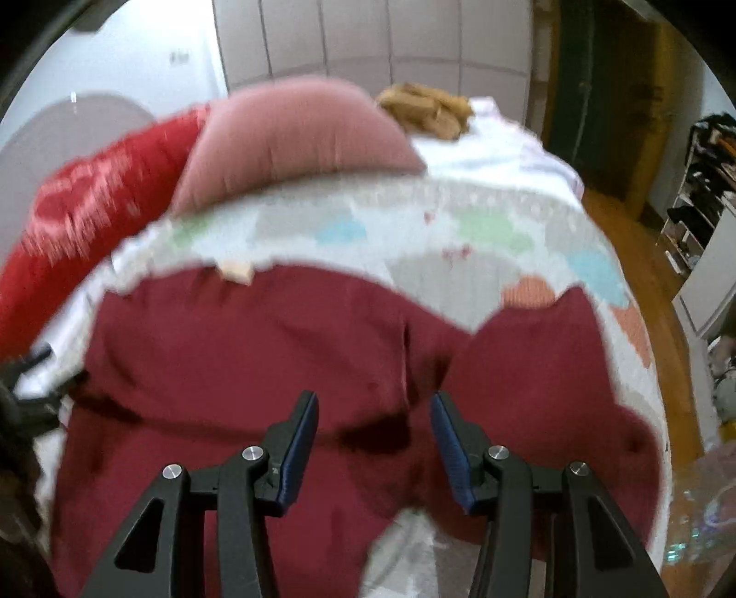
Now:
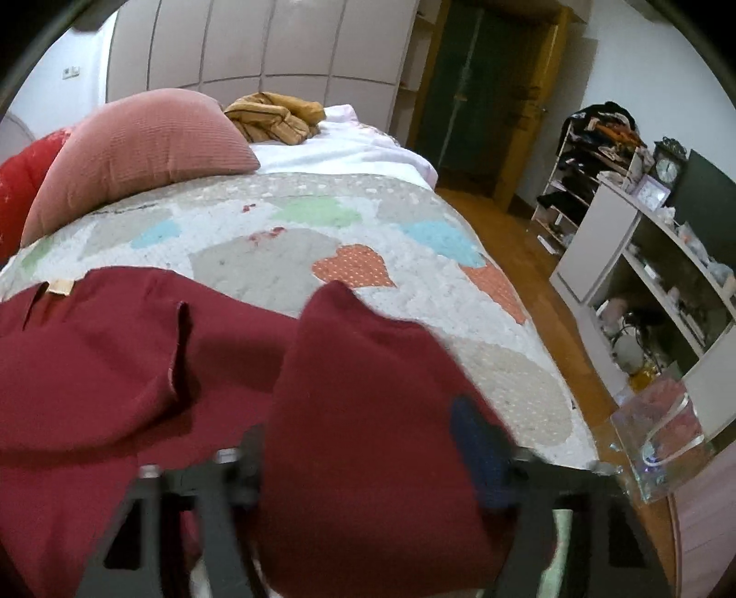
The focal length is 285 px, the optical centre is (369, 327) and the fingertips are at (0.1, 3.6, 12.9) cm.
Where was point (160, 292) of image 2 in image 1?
[370, 302]
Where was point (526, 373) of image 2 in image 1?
[641, 414]
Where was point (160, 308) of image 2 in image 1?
[375, 319]
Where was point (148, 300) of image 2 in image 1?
[357, 307]
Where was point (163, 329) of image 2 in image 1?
[382, 339]
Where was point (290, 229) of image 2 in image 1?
[478, 249]
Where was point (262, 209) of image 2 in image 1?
[443, 220]
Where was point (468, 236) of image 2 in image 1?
[615, 270]
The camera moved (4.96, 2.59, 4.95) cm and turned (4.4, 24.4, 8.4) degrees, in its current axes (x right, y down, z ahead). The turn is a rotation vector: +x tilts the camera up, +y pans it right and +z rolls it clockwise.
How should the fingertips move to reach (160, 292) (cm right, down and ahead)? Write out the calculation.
Same point in image 1: (370, 302)
Lens distortion: too large to triangulate
Estimated depth ~ 15.4 cm
Right of the camera ~ -14.2 cm
Down from the camera ~ -2.3 cm
Offset = (right, down, depth) - fingertips = (-14.2, -2.3, 15.4) - (0.1, 3.6, 12.9) = (-14.3, -5.9, 2.5) cm
If I closed now, would that point be between the fingertips? no
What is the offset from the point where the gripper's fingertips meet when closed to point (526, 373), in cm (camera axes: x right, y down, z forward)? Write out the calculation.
Same point in image 1: (641, 414)
Lens distortion: too large to triangulate
Estimated depth ~ 18.0 cm
Right of the camera ~ 11.2 cm
Down from the camera ~ 3.3 cm
Offset = (right, down, depth) - fingertips = (11.2, 3.3, 18.0) - (0.1, 3.6, 12.9) = (11.1, -0.3, 5.1) cm
If I closed now, would that point be between the fingertips? no
